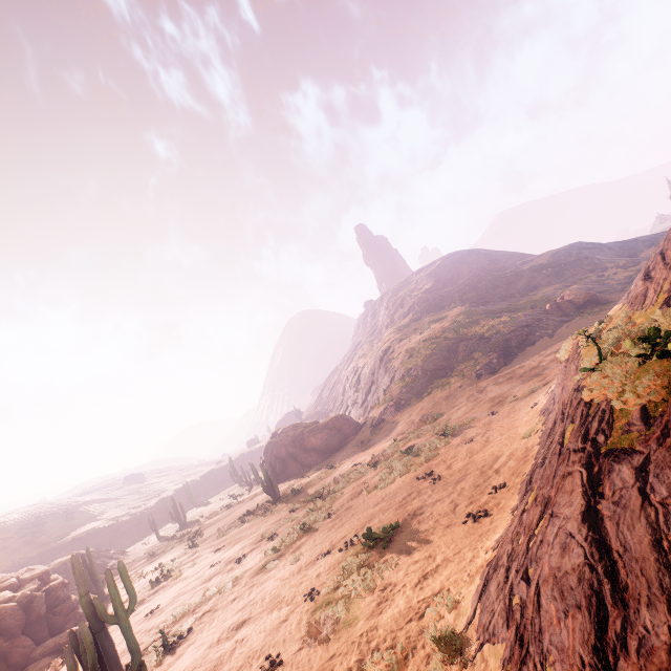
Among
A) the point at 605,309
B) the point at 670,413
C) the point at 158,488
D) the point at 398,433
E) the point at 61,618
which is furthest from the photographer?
the point at 158,488

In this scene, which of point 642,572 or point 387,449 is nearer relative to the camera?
point 642,572

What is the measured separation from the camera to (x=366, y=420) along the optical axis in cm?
3478

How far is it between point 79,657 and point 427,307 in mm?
61021

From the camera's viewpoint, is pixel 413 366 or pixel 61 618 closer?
pixel 61 618

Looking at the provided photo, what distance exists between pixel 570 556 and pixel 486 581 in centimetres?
221

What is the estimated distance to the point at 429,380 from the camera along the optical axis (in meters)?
34.4

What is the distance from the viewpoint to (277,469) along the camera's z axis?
34.0 meters

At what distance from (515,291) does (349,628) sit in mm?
57740

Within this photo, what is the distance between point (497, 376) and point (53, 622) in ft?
106

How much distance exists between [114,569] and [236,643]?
104 ft

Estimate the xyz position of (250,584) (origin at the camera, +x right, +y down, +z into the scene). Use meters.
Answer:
(-3.12, 9.10, 12.26)

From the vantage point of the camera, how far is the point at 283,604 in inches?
377

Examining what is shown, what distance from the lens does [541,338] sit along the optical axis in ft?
107

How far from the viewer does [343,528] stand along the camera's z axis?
1288cm

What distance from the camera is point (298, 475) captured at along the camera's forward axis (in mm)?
32406

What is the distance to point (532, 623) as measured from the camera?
4.12m

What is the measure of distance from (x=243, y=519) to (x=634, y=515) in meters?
25.8

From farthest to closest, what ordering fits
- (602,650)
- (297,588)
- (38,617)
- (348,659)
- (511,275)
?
(511,275) > (38,617) > (297,588) > (348,659) > (602,650)

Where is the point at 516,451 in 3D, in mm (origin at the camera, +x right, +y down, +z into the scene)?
(5968, 3823, 11070)

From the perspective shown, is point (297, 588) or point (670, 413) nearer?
point (670, 413)

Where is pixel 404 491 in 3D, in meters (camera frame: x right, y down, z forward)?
(2.76, 6.25, 13.48)

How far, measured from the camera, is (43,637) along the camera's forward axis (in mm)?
16828
